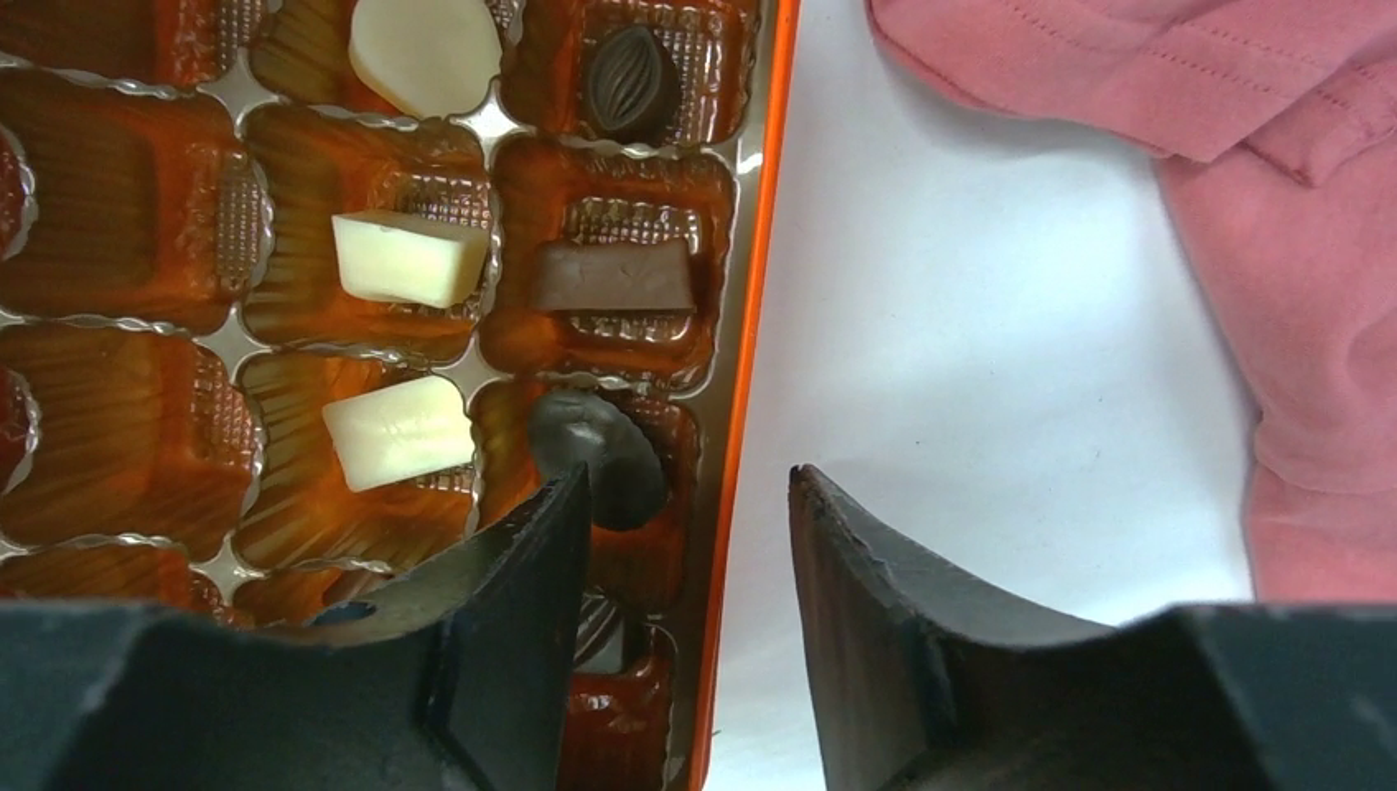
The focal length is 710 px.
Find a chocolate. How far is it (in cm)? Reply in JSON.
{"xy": [633, 89], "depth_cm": 13.7}
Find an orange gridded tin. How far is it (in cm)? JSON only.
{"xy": [196, 131], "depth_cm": 15.1}
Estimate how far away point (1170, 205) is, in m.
0.167
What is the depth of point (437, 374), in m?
0.152
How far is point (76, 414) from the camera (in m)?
0.143
